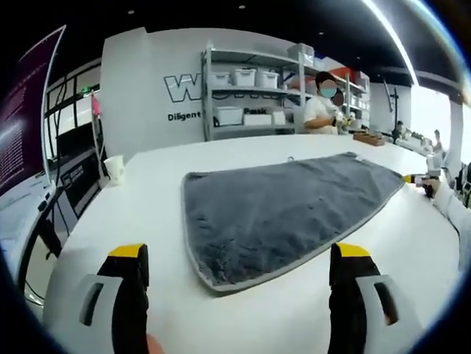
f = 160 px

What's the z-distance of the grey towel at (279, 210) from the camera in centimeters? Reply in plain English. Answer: 26.2 cm.
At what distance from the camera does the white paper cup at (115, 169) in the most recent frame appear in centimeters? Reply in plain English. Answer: The depth is 39.5 cm.
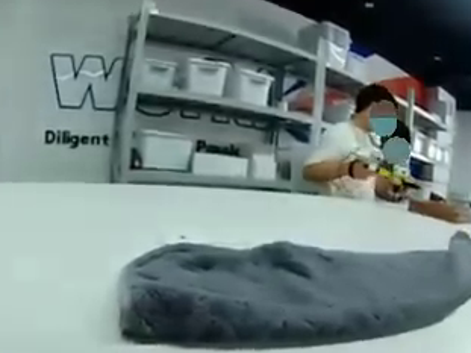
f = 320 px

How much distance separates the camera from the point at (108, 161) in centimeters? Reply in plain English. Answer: 249.7 cm, roughly.
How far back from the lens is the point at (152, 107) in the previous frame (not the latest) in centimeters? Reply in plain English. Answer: Around 206.7 cm.
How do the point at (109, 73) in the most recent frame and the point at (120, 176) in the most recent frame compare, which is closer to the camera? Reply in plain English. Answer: I'd say the point at (120, 176) in the most recent frame.
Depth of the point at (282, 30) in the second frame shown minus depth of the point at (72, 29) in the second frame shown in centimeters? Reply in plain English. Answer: by 97.8 cm
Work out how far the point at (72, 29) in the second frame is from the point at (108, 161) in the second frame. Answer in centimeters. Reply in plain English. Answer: That's roughly 119.2 cm.
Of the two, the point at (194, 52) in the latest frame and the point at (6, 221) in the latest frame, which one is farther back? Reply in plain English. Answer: The point at (194, 52) in the latest frame is the farther one.
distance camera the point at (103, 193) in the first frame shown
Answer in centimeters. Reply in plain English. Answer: The depth is 36.0 cm.
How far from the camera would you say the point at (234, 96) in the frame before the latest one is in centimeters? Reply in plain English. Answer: Somewhere near 246.3 cm.
